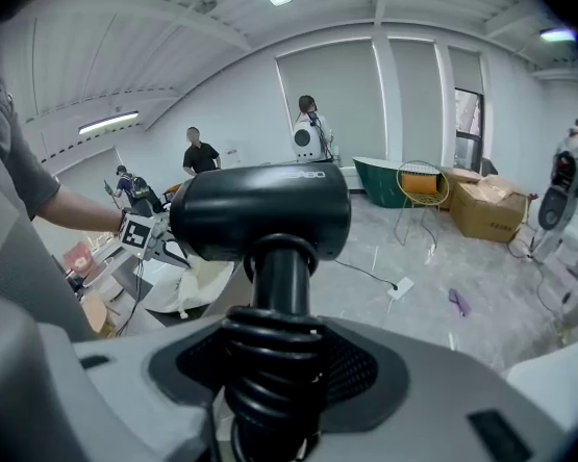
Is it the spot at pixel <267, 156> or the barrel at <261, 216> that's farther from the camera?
The spot at pixel <267, 156>.
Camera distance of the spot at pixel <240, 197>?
0.10 meters.
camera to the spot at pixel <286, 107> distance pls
2.30 meters.
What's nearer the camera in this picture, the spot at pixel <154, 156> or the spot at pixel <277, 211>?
The spot at pixel <277, 211>.
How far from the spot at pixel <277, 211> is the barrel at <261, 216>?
0.01 meters.
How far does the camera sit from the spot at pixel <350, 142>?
2.39 meters.
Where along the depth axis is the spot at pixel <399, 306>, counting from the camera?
0.92 meters.
